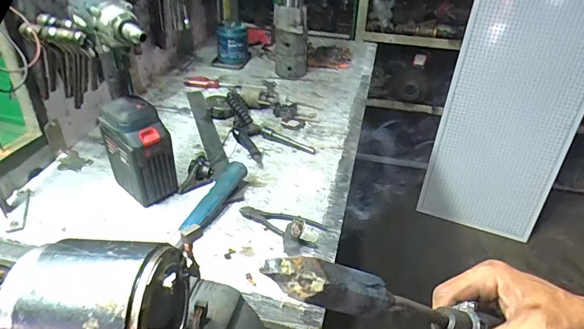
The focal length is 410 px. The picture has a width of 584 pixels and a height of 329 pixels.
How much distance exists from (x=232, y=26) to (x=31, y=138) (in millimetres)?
663

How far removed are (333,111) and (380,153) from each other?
1.42 meters

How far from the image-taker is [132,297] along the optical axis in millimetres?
202

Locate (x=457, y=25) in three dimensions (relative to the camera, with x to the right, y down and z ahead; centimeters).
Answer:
(76.4, -64.2, 189.8)

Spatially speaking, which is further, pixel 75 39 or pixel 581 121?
pixel 581 121

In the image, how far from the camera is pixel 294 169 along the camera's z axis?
839 mm

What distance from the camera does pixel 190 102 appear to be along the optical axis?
105.6cm

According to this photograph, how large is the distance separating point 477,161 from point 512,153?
18.2 centimetres

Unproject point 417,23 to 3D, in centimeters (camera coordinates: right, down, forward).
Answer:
(57.3, -64.2, 187.8)

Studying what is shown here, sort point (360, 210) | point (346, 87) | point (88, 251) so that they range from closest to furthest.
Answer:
point (88, 251), point (346, 87), point (360, 210)

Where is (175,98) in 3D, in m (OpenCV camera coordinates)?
(-0.306, -0.172, 1.080)

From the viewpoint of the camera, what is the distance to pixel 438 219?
2.22 metres

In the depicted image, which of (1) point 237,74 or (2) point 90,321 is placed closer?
(2) point 90,321

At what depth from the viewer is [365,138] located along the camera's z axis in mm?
2363

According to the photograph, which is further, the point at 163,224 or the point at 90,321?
the point at 163,224

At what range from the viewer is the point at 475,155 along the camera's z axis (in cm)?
221.5

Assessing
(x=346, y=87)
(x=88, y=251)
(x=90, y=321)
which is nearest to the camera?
(x=90, y=321)

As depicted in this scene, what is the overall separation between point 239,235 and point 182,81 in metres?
0.61

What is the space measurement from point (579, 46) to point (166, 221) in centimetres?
166.4

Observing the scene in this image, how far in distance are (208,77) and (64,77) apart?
477mm

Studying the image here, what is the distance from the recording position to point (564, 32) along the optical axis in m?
1.48

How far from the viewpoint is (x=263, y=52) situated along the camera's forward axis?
4.430ft

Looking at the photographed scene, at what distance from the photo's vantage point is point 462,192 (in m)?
2.24
